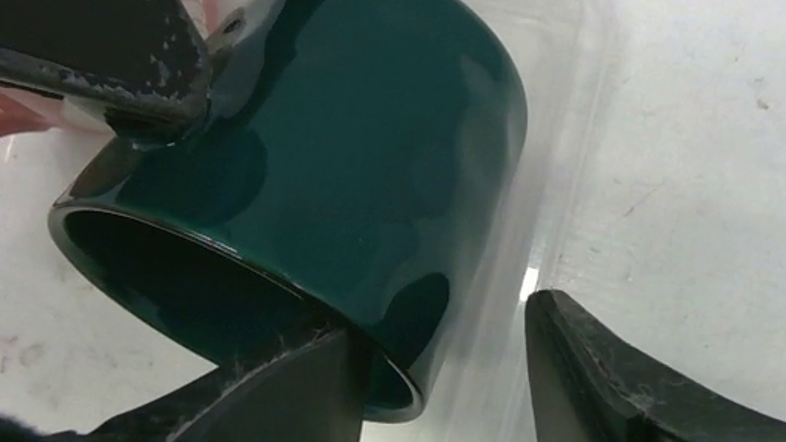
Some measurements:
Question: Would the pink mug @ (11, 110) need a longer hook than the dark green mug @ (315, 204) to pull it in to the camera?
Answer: yes

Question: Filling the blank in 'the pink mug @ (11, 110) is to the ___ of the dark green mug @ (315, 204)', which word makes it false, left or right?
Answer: right

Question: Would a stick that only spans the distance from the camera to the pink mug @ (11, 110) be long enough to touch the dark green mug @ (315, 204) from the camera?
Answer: yes

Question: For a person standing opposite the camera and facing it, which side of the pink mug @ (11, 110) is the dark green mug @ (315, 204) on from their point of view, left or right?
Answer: left

